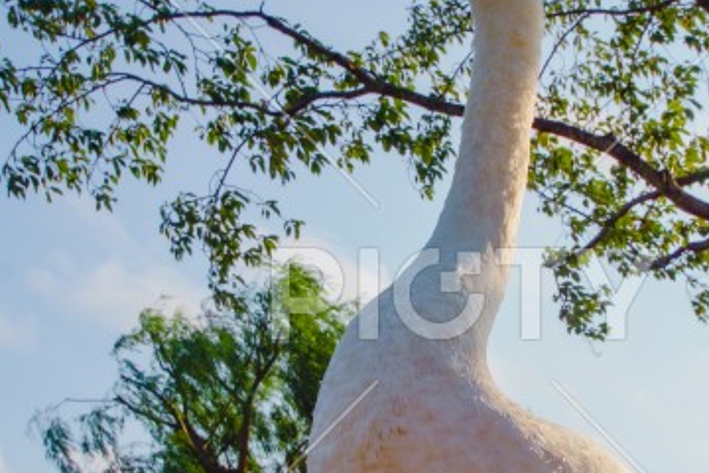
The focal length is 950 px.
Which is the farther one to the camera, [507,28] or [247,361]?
[247,361]

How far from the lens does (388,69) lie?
9499 millimetres

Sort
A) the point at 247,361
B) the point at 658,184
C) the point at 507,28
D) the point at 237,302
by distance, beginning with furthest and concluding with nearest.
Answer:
the point at 247,361 → the point at 237,302 → the point at 658,184 → the point at 507,28

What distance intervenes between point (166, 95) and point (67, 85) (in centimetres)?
78

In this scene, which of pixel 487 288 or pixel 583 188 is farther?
pixel 583 188

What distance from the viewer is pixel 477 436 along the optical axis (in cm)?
205

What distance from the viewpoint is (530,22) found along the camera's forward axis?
307 centimetres

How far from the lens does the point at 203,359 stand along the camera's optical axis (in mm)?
17592

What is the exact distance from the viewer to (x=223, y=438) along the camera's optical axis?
17590mm

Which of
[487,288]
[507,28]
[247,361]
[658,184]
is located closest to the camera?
[487,288]

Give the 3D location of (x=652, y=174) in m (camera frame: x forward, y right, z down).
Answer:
(7.21, 2.30, -0.48)

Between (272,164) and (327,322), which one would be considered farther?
(327,322)

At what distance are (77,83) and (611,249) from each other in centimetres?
523

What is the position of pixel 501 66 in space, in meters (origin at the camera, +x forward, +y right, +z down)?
(2.95, 0.45, -0.53)

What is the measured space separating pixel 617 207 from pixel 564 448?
7.49 metres

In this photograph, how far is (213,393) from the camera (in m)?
17.6

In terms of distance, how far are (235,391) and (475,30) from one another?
15.1 meters

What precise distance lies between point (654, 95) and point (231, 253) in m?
4.20

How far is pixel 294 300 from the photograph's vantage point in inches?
696

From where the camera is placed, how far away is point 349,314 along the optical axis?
60.9 ft

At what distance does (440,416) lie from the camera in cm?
205

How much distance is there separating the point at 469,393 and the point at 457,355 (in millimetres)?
116

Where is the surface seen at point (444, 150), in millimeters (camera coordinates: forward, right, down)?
(9091, 854, -812)
